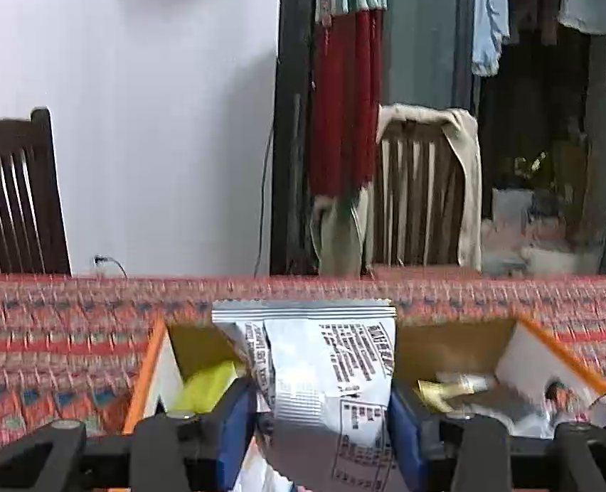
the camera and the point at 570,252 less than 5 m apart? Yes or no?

yes

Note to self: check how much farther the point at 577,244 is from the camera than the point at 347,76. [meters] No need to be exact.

2.0 m

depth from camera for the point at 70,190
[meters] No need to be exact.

1.4 m

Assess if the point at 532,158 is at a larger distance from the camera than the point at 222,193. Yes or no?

yes

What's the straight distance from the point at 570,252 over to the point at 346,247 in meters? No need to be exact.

2.3 m

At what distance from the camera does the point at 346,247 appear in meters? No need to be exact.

1.7 m

